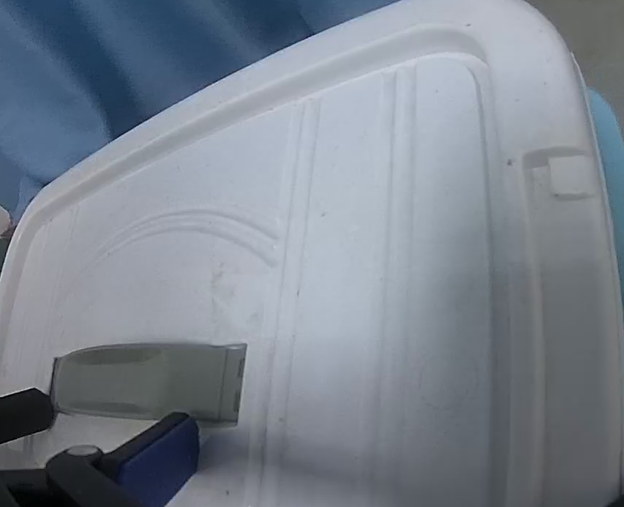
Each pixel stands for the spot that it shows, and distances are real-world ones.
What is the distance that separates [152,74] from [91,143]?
14.9 centimetres

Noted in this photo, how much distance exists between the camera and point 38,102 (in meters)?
0.780

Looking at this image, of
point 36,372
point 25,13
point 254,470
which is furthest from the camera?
point 25,13

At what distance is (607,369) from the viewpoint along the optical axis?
0.080m

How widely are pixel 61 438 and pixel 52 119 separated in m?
0.743

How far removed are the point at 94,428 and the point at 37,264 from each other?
0.355 feet

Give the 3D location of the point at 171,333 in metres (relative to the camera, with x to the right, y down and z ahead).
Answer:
(-0.044, 0.024, 0.165)

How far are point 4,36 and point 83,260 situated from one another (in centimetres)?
71.3

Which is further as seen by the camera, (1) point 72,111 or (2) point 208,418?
(1) point 72,111

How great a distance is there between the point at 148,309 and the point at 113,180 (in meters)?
0.076

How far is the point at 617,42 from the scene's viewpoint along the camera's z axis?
1.412 ft

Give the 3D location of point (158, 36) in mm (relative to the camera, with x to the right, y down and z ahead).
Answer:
(-250, -343, 793)

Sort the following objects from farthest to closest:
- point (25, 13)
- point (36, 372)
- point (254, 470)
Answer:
point (25, 13) → point (36, 372) → point (254, 470)

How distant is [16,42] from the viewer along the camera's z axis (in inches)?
28.11

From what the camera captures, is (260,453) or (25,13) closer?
(260,453)

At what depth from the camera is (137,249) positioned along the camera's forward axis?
0.194 meters

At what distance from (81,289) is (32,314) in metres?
0.047

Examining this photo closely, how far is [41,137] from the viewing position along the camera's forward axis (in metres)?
0.798

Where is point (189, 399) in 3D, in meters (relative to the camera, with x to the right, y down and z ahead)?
(-0.035, 0.040, 0.147)

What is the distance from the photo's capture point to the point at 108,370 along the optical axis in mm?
173

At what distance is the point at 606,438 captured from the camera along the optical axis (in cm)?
7.7

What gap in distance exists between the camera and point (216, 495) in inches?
5.15
